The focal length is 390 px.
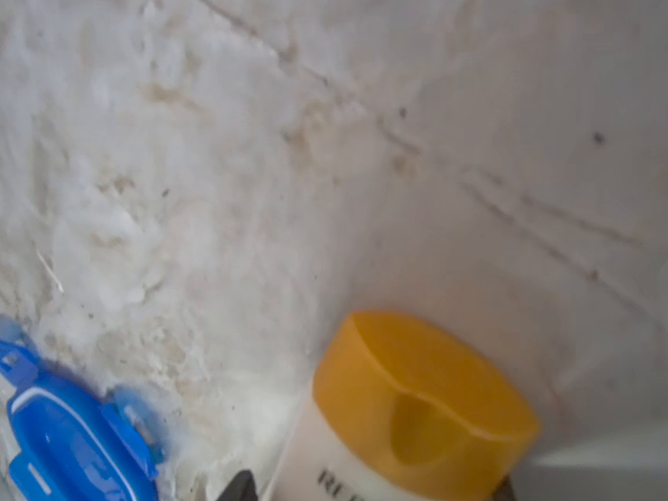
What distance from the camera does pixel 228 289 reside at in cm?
10.8

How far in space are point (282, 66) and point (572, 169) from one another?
56 mm

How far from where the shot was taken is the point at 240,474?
9.0cm

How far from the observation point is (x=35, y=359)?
17.7cm

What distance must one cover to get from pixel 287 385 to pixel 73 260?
3.39 inches

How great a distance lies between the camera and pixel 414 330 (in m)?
0.080

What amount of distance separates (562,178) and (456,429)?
4.4 cm

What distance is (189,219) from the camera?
10.7 centimetres

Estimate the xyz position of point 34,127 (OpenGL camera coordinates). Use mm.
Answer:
(-87, 33, -124)

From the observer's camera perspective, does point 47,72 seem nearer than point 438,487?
No

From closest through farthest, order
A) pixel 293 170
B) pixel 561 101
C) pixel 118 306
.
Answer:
1. pixel 561 101
2. pixel 293 170
3. pixel 118 306

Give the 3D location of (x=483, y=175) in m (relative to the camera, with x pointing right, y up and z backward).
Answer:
(0.027, 0.012, -0.068)

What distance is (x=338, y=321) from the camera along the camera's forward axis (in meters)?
0.094

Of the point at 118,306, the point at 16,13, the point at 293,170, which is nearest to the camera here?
the point at 293,170

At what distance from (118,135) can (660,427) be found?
137 millimetres

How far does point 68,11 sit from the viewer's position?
4.01 inches

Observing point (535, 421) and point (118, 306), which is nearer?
point (535, 421)

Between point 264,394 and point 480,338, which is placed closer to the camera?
point 480,338

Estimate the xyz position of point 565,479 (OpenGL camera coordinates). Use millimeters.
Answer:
(50, -46, -79)

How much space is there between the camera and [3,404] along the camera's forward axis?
0.221 meters

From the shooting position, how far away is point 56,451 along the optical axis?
0.201 metres

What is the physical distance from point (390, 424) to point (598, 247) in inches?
1.80

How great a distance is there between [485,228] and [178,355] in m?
0.104
